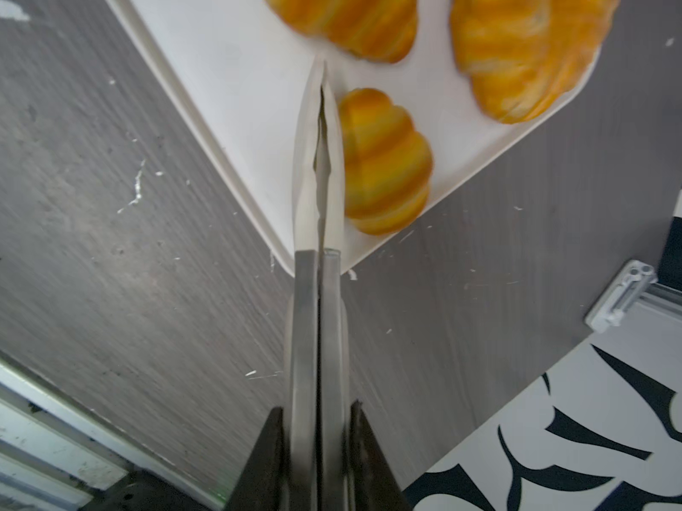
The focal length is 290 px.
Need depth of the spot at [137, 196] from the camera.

Around 15.2 cm.

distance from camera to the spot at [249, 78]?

Around 15.6 cm.

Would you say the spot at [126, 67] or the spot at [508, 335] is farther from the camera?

The spot at [508, 335].

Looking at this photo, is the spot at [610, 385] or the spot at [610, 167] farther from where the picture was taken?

The spot at [610, 385].

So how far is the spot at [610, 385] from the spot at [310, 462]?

Around 66.4 cm.

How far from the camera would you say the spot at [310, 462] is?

Around 6.6 cm.

